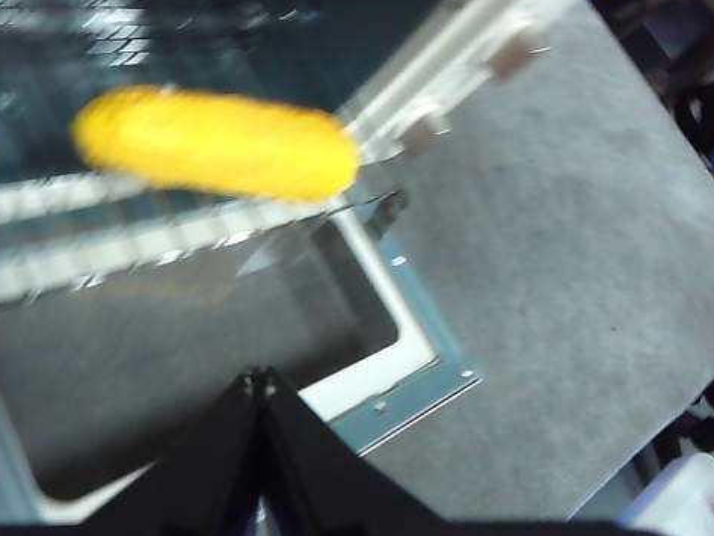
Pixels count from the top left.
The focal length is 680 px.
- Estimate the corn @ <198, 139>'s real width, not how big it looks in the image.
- 4.4 cm
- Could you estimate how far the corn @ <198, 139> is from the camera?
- 29.7 cm.
